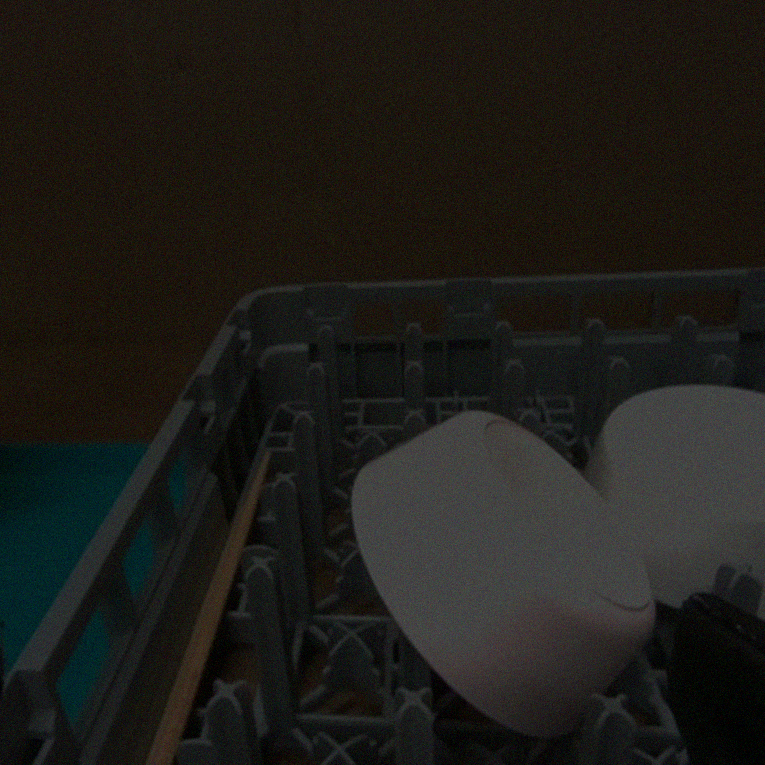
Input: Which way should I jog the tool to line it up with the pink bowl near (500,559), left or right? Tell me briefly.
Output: The pink bowl near (500,559)? right.
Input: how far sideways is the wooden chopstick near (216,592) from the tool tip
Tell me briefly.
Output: My estimate is 2.2 in to the left.
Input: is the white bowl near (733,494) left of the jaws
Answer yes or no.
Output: No
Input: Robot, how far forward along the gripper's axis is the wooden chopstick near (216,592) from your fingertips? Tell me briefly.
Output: 7.1 in or so.
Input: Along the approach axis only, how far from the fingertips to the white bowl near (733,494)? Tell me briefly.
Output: About 5.5 in along the axis.
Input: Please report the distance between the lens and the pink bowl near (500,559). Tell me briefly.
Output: About 8.3 in from the camera.
